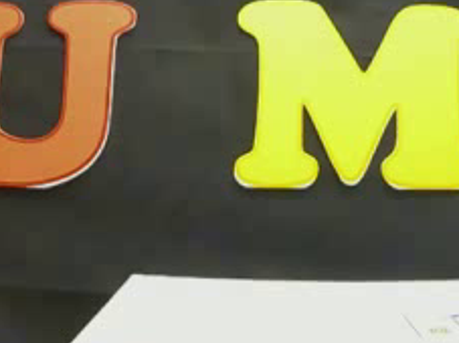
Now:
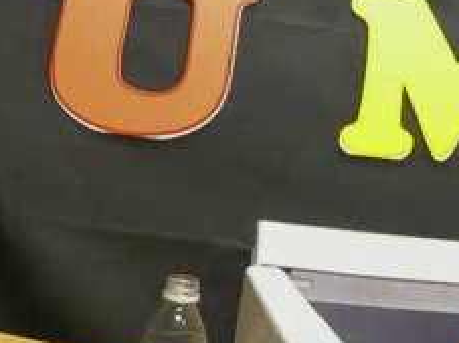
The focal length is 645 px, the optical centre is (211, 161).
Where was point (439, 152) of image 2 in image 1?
[350, 174]
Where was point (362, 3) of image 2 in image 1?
[251, 16]
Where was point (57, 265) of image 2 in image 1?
out of view
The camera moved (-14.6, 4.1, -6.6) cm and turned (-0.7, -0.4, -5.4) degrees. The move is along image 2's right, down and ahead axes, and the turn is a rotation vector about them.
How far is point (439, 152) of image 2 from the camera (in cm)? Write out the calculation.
Match in image 1: (350, 174)
Lens distortion: too large to triangulate
Depth by eye ≈ 90.7 cm
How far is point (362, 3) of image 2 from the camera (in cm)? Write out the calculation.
Match in image 1: (251, 16)
Lens distortion: too large to triangulate
Depth by eye ≈ 92.6 cm
